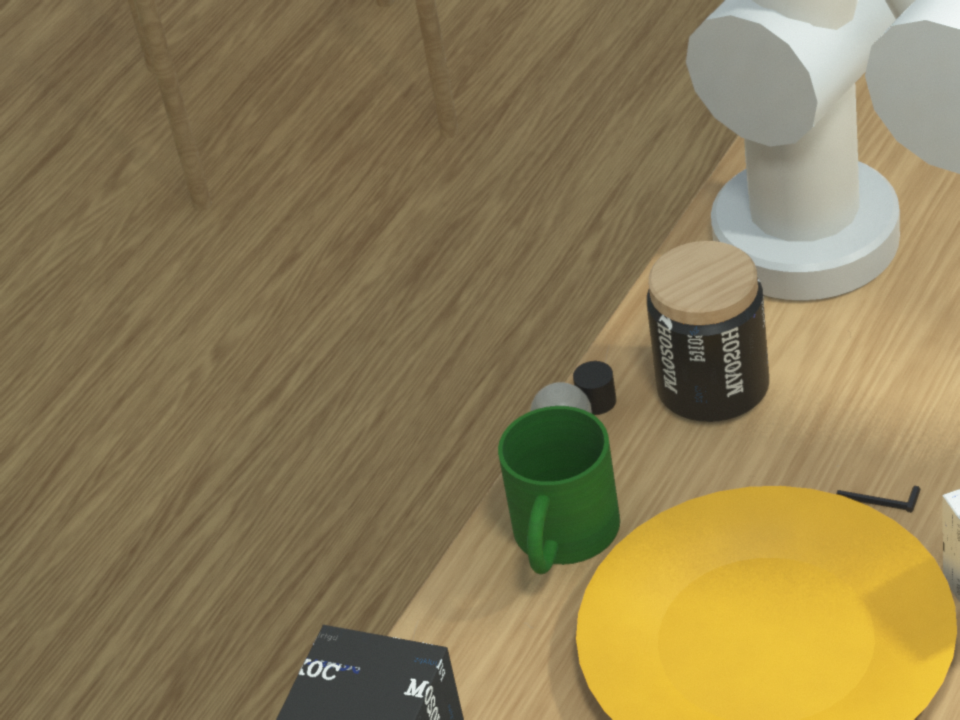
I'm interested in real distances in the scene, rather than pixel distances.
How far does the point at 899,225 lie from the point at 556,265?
1.480 m

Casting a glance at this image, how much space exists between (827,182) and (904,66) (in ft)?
1.055

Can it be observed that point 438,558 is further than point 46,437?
No

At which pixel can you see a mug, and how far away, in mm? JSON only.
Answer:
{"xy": [563, 506], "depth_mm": 1497}

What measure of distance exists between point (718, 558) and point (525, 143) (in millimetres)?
1933

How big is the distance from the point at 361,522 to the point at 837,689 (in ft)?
4.907

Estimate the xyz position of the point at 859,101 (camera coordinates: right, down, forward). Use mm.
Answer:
(304, -207, 1855)

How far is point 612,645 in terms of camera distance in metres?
1.461

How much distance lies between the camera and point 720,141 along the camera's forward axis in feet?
10.925

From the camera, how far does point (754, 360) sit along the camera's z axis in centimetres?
158.3

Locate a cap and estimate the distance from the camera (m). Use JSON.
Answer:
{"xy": [596, 385], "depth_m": 1.618}

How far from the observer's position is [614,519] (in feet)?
5.042

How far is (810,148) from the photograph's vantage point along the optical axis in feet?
5.341

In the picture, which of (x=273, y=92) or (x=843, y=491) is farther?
(x=273, y=92)

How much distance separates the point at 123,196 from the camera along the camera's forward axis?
3432 millimetres

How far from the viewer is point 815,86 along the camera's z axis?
5.085ft

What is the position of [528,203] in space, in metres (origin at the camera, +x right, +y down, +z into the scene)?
(0.069, -0.222, 3.287)

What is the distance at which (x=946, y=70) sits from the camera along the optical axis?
1.315m

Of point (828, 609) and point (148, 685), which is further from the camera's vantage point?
point (148, 685)
